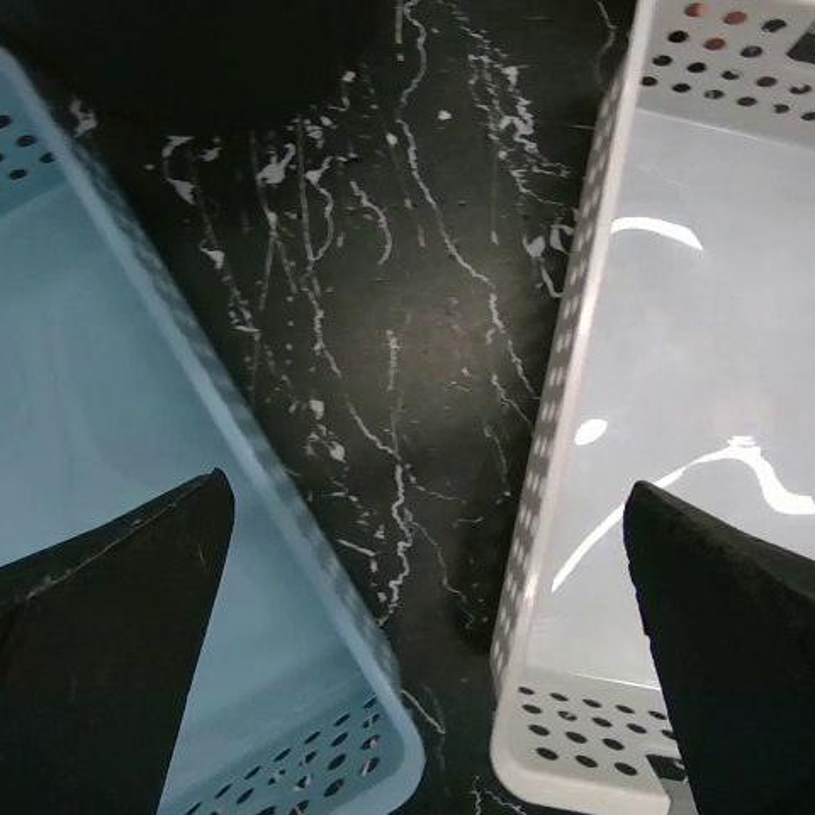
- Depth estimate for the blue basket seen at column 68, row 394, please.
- 0.296 m, roughly.
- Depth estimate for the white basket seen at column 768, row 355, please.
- 0.309 m, roughly.
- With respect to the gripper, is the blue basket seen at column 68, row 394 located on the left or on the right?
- It's left for the blue basket seen at column 68, row 394.
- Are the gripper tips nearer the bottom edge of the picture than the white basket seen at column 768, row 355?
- Yes.
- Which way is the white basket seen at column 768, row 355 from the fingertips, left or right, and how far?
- It comes to 0.157 m to the right.
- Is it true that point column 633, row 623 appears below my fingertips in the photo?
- Yes.
